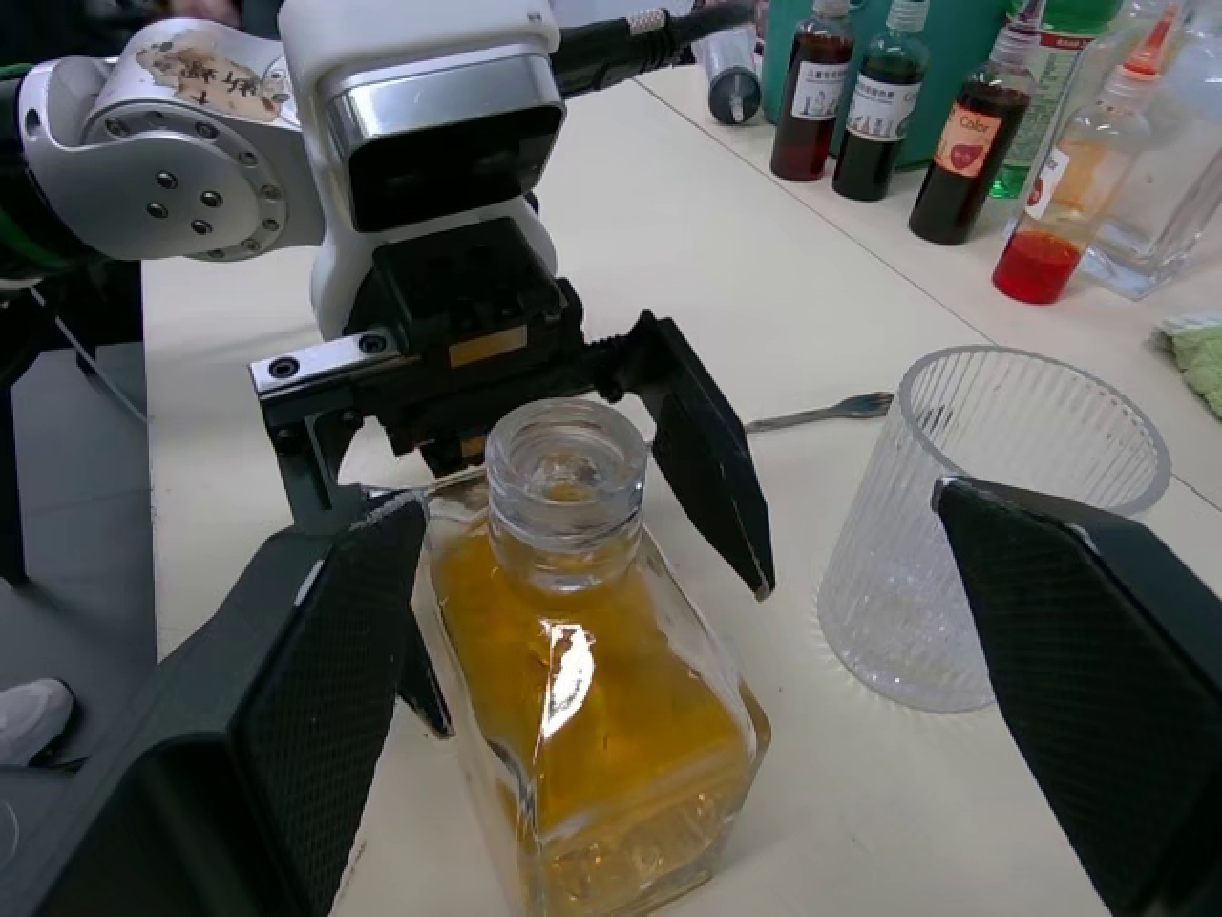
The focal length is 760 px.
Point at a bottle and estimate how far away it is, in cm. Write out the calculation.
Pixel: (898, 58)
Edges: (853, 89), (914, 107)
Span in the image = √((914 - 853)² + (107 - 89)²) = 64 px
Actual span ≈ 3.8 cm
Depth = focal length × actual span / span in the image = 760 × 3.8 / 64 = 45.1 cm
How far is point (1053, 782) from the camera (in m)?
0.079
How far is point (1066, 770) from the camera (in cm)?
7.6
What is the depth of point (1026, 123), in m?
0.479
